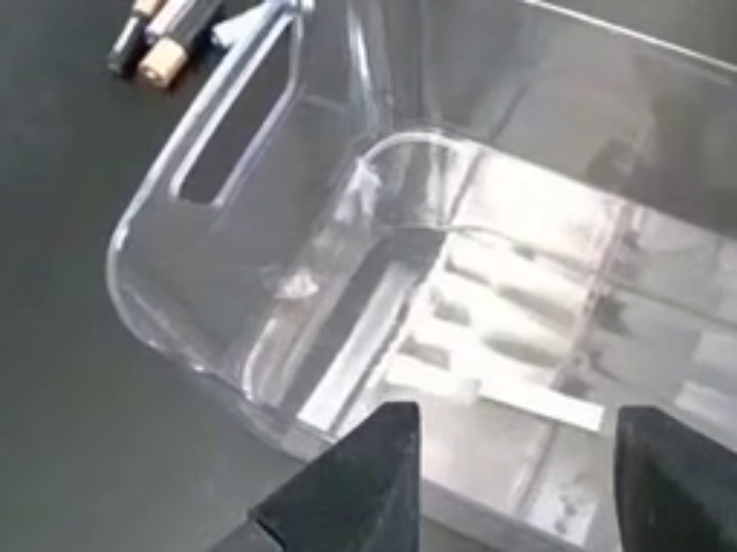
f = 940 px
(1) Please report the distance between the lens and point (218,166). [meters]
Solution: 0.290 m
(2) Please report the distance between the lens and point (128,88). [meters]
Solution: 0.418 m
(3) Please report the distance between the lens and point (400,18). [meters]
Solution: 0.341 m
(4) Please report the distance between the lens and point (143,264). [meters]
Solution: 0.265 m
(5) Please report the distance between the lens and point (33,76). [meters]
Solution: 0.425 m
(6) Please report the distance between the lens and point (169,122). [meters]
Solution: 0.409 m
